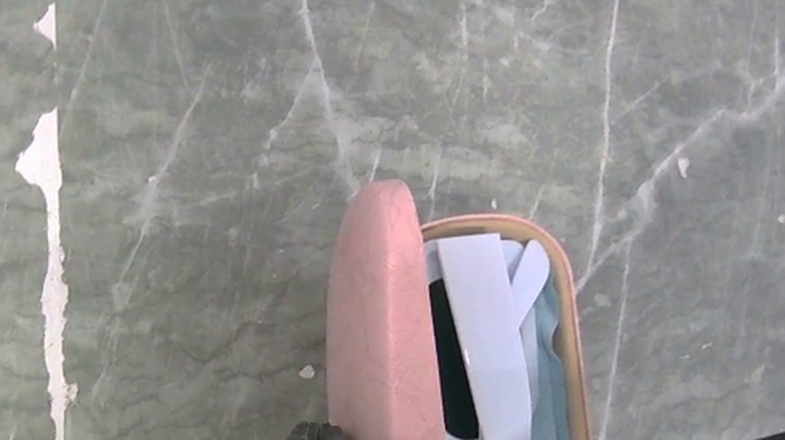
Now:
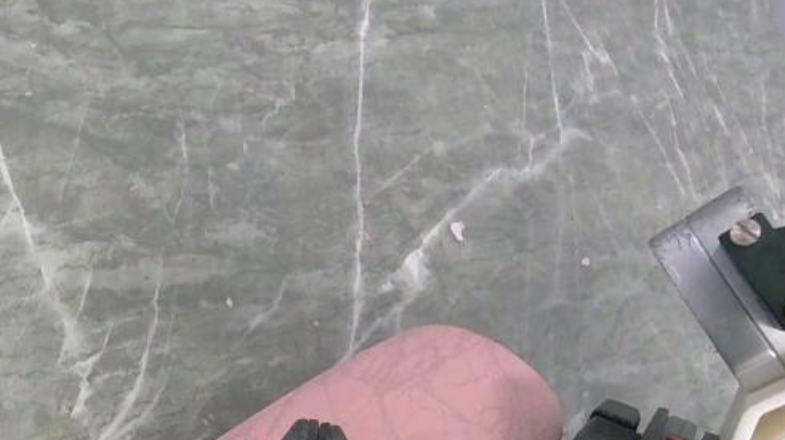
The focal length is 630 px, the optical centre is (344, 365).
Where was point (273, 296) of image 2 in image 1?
[529, 205]
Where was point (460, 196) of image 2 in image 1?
[688, 131]
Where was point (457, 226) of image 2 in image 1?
[683, 162]
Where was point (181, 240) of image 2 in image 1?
[457, 132]
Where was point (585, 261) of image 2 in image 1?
[781, 218]
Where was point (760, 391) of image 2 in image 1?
out of view
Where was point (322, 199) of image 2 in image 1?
[577, 112]
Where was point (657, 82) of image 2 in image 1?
out of view
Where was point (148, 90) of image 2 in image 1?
out of view
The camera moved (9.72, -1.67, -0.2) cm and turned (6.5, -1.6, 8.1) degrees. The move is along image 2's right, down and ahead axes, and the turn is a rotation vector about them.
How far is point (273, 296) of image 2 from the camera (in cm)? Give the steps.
Match in image 1: (529, 205)
Lens distortion: small
Corrected for the turn = (529, 205) rotated by (-6.5, 1.6, -8.1) degrees = (524, 253)
Shift in x = 524 - 273 = 251 px
Pixels from centre = 524 - 344 = 180 px
Depth = (focal length × move right - pixels from centre × move ahead) / shift = (630 × 9.72 - 180 × (-0.2)) / 251 = (6123.6 - (-36)) / 251 = 6159.6 / 251 = 24.5 cm
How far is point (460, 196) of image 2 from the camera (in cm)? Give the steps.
Match in image 1: (688, 131)
Lens distortion: small
Corrected for the turn = (688, 131) rotated by (-6.5, 1.6, -8.1) degrees = (666, 161)
Shift in x = 666 - 460 = 206 px
Pixels from centre = 666 - 344 = 322 px
Depth = (focal length × move right - pixels from centre × move ahead) / shift = (630 × 9.72 - 322 × (-0.2)) / 206 = (6123.6 - (-64.4)) / 206 = 6188 / 206 = 30.0 cm
